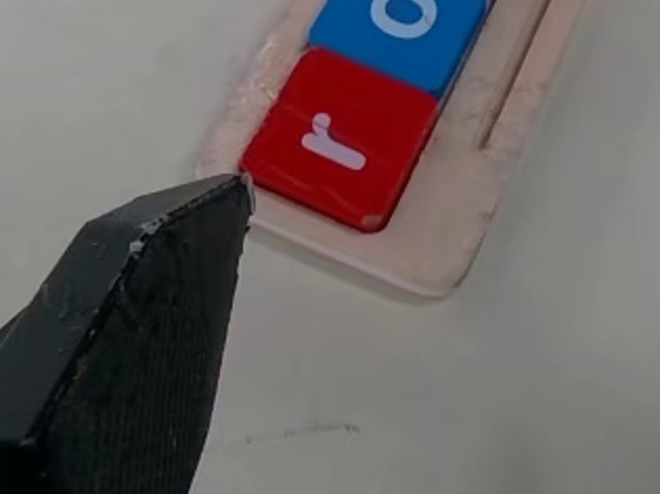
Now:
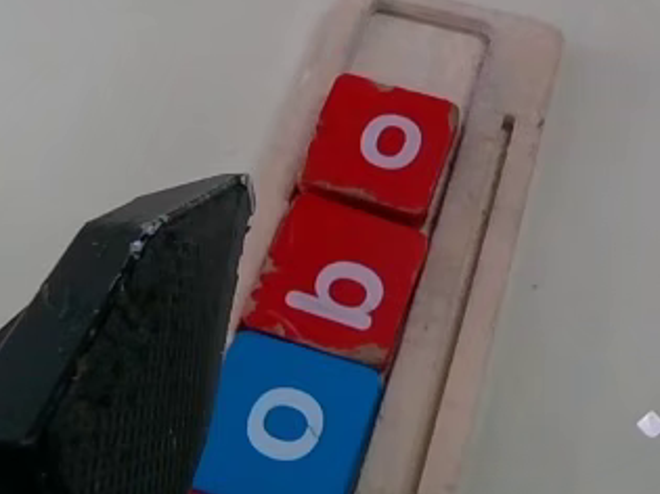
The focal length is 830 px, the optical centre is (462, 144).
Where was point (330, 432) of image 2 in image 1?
[442, 20]
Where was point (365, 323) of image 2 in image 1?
out of view
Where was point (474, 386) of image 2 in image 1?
[570, 20]
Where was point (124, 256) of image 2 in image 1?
on the gripper
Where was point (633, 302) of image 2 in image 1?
out of view
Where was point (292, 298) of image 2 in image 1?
out of view
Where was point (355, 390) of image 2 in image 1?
out of view
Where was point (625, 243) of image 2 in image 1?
out of view
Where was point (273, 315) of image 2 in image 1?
out of view
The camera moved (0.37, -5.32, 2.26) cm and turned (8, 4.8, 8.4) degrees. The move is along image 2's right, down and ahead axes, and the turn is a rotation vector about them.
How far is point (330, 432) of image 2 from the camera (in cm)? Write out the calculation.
Match in image 1: (442, 20)
Lens distortion: small
Corrected for the turn = (442, 20) rotated by (-8, -4.8, -8.4) degrees = (363, 145)
Parallax in y = 145 - 432 = -287 px
Pixels from centre = 145 - 144 = 1 px
Depth = (focal length × move down - pixels from centre × move ahead) / parallax = (830 × (-5.32) - 1 × 2.26) / (-287) = (-4415.6 - 2.26) / (-287) = -4417.86 / (-287) = 15.4 cm
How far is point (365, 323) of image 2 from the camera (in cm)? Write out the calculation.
Match in image 1: out of view, so can't triangulate
Estimated depth ≈ 16.3 cm
